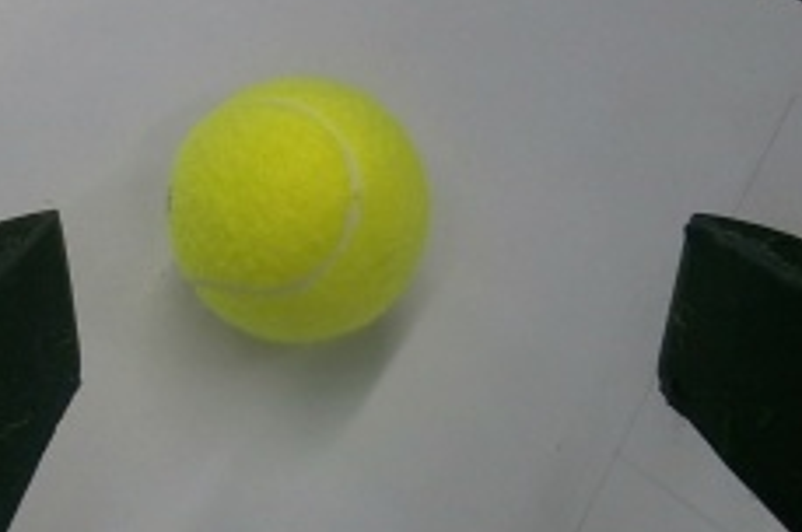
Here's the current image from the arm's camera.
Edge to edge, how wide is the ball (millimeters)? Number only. 62
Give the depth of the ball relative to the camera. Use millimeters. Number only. 165
